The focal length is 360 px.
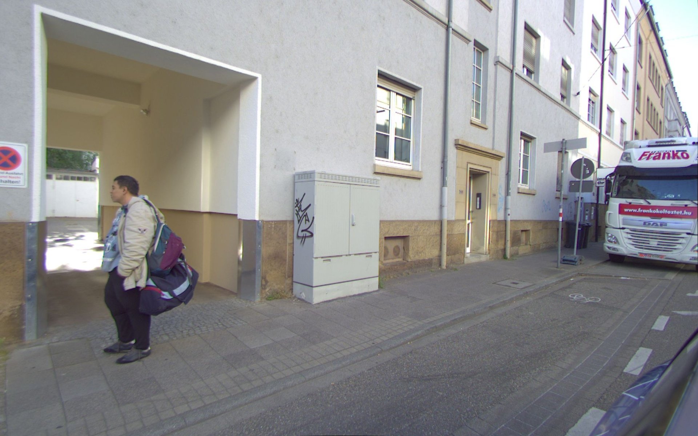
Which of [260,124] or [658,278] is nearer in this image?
[260,124]

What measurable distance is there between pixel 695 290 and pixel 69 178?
3056cm

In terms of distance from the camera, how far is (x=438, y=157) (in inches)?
322

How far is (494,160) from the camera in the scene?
10.1 metres

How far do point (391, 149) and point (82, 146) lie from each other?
10826 mm

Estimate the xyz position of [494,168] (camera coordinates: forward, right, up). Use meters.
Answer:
(10.12, 4.20, 1.23)

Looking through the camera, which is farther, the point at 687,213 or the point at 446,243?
the point at 687,213

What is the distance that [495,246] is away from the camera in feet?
33.8

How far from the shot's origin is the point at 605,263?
10.6 m

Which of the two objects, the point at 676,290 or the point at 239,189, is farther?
the point at 676,290

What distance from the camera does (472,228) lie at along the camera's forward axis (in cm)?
1030

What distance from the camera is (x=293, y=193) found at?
5519mm

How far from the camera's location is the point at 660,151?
10.2m

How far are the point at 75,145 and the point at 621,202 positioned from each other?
678 inches

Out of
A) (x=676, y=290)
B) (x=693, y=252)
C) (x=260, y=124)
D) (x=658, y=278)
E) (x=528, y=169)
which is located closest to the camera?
(x=260, y=124)

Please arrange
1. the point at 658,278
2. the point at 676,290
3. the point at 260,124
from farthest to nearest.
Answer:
1. the point at 658,278
2. the point at 676,290
3. the point at 260,124

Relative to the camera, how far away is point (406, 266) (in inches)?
294

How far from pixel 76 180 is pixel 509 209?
26.6m

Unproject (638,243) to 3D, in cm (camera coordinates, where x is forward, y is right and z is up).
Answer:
(1039, 847, -83)

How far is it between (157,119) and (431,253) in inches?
265

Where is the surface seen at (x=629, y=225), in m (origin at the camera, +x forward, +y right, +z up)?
(10.46, 8.25, -0.33)

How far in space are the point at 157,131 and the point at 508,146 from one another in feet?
30.9

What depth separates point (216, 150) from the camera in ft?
19.9
